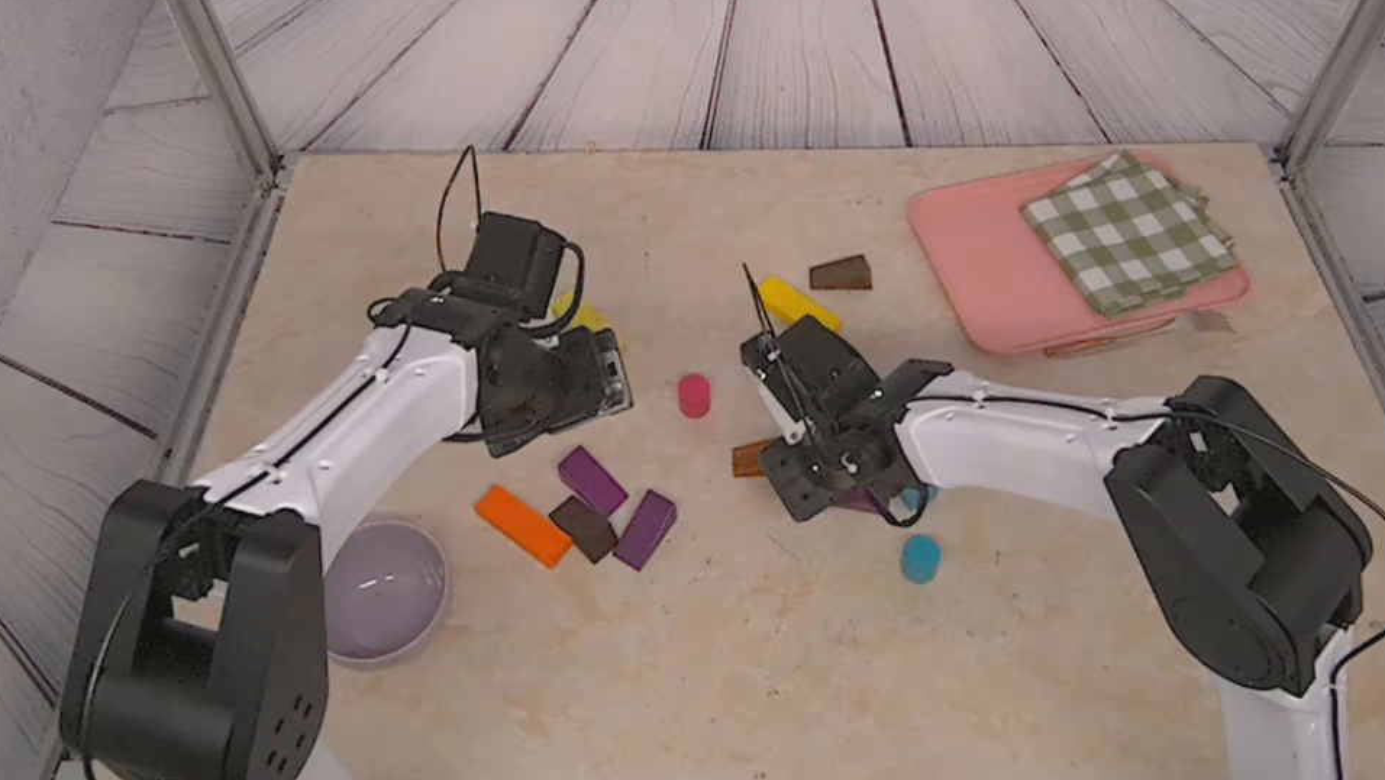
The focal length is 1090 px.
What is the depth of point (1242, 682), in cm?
53.0
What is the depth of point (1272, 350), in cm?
107.3
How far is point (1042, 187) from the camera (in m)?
1.21
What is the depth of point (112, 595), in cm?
46.4
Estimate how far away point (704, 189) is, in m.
1.23
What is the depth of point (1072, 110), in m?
1.24
